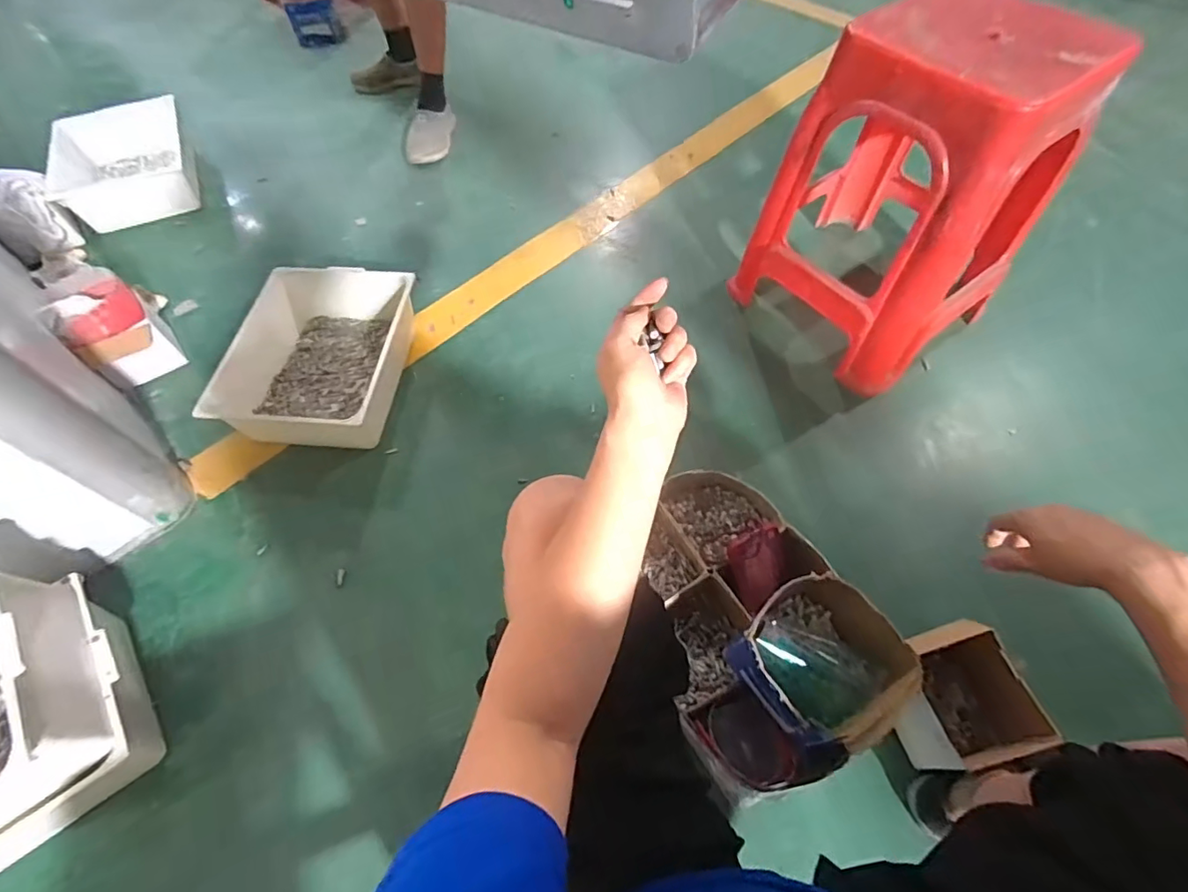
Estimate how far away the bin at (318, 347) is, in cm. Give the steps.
Endpoints: (193, 414), (415, 277)
Real size ~ 49.1 cm
Apparent size = sqrt((415 - 193)**2 + (414 - 277)**2) = 261 px
Focal length ~ 540 px
Depth = focal length * real size / apparent size = 540 * 49.1 / 261 = 101.6 cm
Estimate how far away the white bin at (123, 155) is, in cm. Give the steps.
Endpoints: (45, 189), (193, 154)
Real size ~ 37.6 cm
Apparent size = sqrt((193 - 45)**2 + (189 - 154)**2) = 152 px
Depth = focal length * real size / apparent size = 540 * 37.6 / 152 = 133.6 cm
